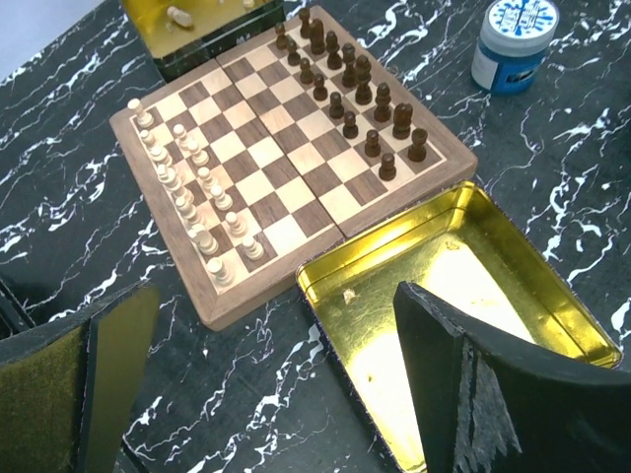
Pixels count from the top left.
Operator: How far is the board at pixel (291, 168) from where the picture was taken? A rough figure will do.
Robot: 42 cm
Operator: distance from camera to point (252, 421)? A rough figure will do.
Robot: 34 cm
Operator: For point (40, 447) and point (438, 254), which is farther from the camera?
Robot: point (438, 254)
